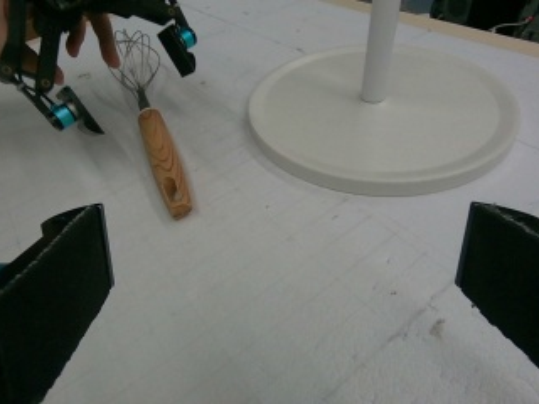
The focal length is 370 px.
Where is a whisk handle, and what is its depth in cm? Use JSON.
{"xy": [164, 155], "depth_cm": 26.5}
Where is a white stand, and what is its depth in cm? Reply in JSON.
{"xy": [408, 142], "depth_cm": 25.3}
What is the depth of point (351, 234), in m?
0.216
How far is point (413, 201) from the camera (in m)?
0.229
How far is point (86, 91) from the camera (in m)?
0.399
